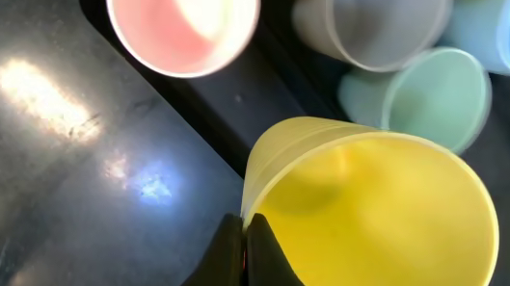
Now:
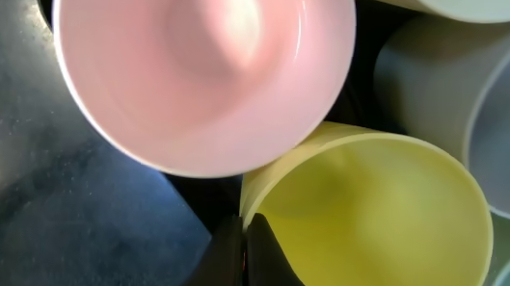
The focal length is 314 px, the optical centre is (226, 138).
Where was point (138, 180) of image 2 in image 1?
[147, 136]
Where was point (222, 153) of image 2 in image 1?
[199, 62]
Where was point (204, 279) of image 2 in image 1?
on the gripper
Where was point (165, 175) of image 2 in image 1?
[166, 128]
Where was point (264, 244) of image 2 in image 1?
on the gripper
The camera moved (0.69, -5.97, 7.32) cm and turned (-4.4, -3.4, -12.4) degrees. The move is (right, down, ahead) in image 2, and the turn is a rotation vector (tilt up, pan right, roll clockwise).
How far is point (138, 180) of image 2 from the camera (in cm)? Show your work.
Same point in image 1: (147, 136)
Lens distortion: small
With the camera's turn undone = (147, 136) rotated by (4.4, 3.4, 12.4) degrees = (171, 97)
Disparity in y = 97 − 180 = -83 px
Pixels from centre = 97 − 138 = -41 px
Depth = (focal length × move down − pixels from centre × move ahead) ÷ disparity = (314 × (-5.97) − (-41) × 7.32) ÷ (-83) = (-1874.58 − (-300.12)) ÷ (-83) = -1574.46 ÷ (-83) = 19.0 cm
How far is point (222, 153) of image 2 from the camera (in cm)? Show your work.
Same point in image 1: (199, 62)
Lens distortion: small
With the camera's turn undone = (199, 62) rotated by (4.4, 3.4, 12.4) degrees = (237, 34)
Disparity in y = 34 − 153 = -119 px
Pixels from centre = 34 − 138 = -104 px
Depth = (focal length × move down − pixels from centre × move ahead) ÷ disparity = (314 × (-5.97) − (-104) × 7.32) ÷ (-119) = (-1874.58 − (-761.28)) ÷ (-119) = -1113.3 ÷ (-119) = 9.4 cm
